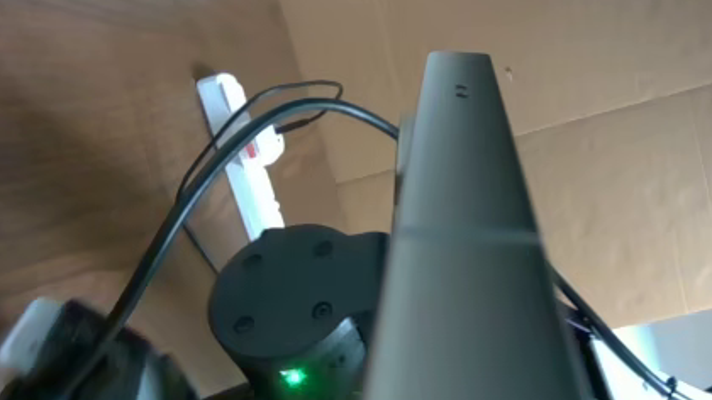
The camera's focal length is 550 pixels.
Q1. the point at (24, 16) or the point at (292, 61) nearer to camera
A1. The point at (24, 16)

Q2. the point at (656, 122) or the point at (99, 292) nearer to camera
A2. The point at (99, 292)

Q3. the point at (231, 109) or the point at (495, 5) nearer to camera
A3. The point at (231, 109)

